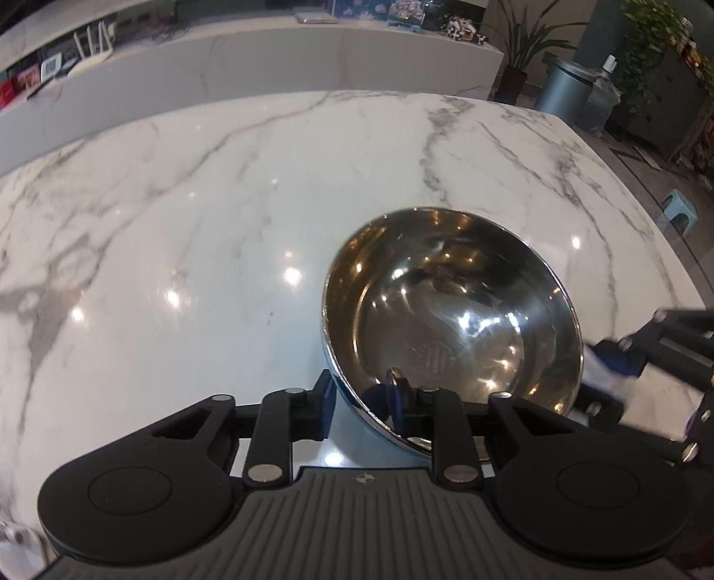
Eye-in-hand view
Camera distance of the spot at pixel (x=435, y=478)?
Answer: 6.1 cm
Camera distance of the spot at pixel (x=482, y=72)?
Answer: 124.1 cm
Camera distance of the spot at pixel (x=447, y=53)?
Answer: 113.2 cm
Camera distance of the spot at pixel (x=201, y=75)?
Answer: 95.1 cm
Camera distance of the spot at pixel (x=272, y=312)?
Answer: 20.7 cm
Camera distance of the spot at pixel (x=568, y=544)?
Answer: 3.5 cm
